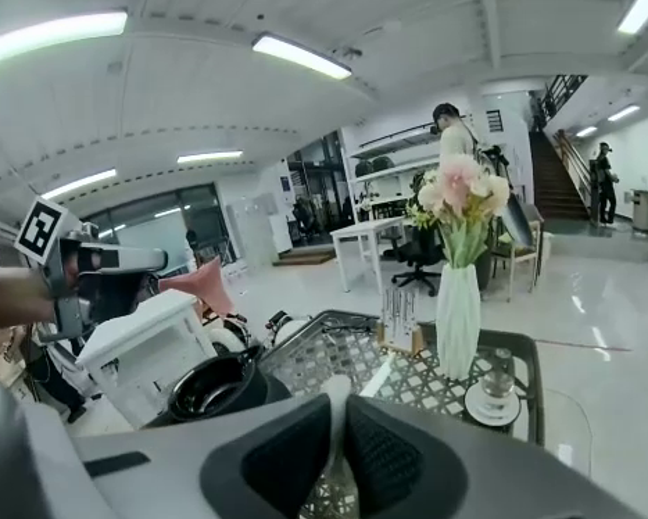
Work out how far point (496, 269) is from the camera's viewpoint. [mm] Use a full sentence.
The z-distance from the camera to point (496, 269) is 2018 millimeters.
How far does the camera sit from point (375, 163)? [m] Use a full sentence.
From the viewpoint of this photo, point (375, 163) is 3.205 meters away.
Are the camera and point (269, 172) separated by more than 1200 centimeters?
No.
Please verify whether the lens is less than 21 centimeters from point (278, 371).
No.
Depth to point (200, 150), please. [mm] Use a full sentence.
The estimated depth of point (200, 150) from the camera is 3603 millimeters.
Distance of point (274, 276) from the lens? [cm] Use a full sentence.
In camera coordinates, point (274, 276) has a depth of 425.0 centimeters.
